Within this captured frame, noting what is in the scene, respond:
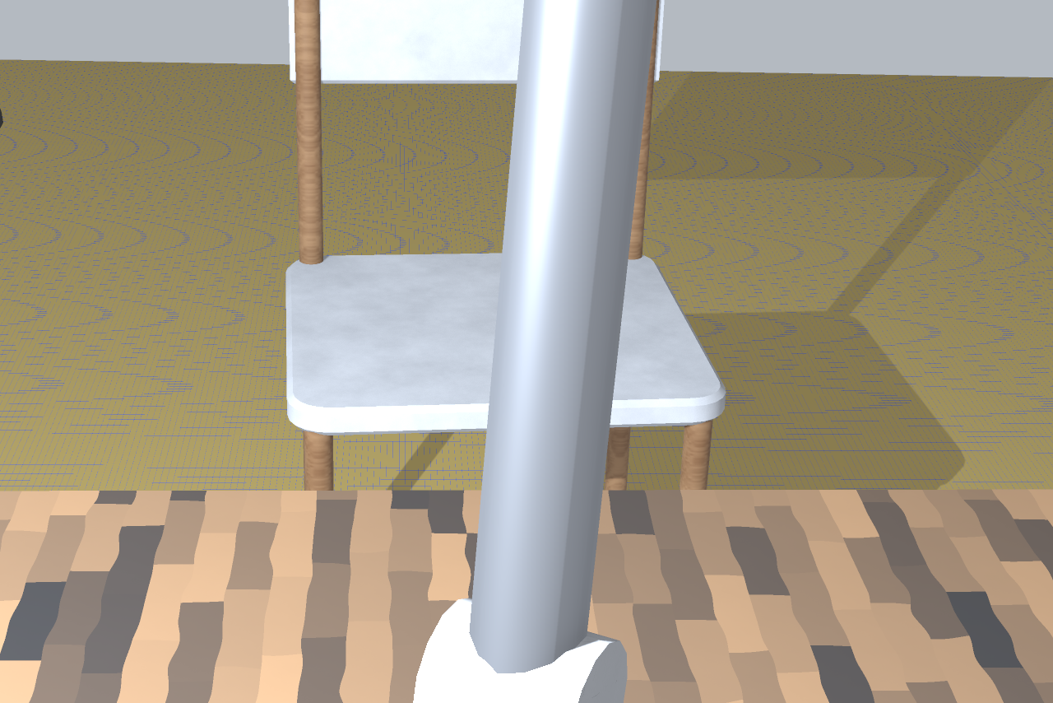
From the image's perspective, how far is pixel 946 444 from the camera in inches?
103.82

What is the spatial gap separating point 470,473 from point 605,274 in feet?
6.383

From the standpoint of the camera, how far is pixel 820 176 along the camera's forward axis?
3.842 meters

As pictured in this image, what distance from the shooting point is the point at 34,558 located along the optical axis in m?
1.057

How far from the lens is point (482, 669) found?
60.6 centimetres

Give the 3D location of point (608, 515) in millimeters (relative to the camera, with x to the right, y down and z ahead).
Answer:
(54, 109, 1132)

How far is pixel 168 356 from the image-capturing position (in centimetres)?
283.1

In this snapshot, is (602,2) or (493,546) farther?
(493,546)

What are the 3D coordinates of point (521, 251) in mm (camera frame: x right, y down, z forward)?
(-1, -33, 562)

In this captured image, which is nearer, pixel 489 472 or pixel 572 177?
pixel 572 177

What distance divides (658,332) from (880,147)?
238.2 centimetres

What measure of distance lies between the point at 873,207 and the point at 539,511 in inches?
125.25

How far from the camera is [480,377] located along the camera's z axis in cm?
171.2

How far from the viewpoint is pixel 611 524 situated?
112.1cm

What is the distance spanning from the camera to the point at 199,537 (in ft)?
3.569

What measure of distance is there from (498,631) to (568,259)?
5.44 inches

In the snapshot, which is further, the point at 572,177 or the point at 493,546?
the point at 493,546

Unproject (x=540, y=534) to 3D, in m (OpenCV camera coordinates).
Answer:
(0.005, 0.063, 0.585)

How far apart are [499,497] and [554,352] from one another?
58mm

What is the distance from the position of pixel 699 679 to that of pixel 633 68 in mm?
507

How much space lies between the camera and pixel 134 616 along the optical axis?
100.3 cm
